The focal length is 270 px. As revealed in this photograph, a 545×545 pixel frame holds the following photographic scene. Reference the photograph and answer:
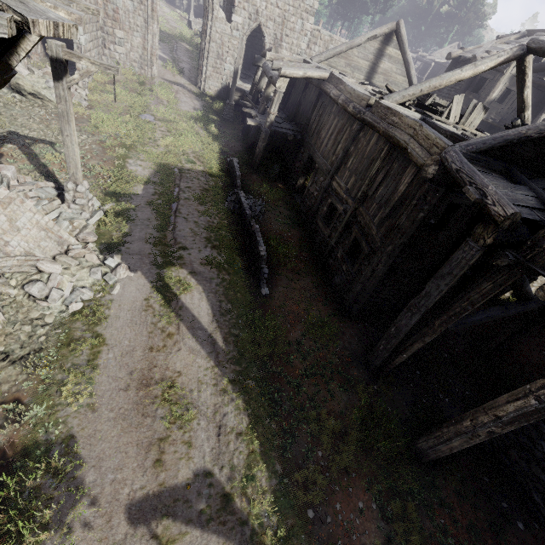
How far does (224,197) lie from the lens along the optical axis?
42.0 feet

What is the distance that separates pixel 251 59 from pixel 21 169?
24.2 metres

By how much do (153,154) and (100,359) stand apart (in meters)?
10.5

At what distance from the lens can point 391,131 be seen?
879 cm

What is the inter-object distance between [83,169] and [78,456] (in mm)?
10708

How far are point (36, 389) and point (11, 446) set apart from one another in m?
1.03

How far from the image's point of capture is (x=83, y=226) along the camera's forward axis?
8906 mm

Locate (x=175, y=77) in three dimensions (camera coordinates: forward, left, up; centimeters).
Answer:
(2198, 780, 1570)

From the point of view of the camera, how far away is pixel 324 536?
5.45 meters

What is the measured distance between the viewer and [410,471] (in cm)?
666

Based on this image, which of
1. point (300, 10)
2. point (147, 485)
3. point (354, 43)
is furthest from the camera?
point (300, 10)

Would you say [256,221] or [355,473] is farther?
[256,221]

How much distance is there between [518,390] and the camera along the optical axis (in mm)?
5434

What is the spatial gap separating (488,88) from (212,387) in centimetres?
2630

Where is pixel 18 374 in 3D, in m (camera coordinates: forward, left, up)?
(5.78, 5.39, -2.16)

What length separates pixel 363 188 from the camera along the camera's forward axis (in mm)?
9688

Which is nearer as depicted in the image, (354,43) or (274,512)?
(274,512)

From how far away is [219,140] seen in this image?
17000 mm

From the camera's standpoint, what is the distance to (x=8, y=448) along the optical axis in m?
4.96

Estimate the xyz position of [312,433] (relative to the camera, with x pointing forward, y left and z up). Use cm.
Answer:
(670, -99, -395)

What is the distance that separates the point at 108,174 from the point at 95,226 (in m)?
3.53

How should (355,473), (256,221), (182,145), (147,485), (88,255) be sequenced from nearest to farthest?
(147,485) < (355,473) < (88,255) < (256,221) < (182,145)

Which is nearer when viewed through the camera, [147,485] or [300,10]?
[147,485]
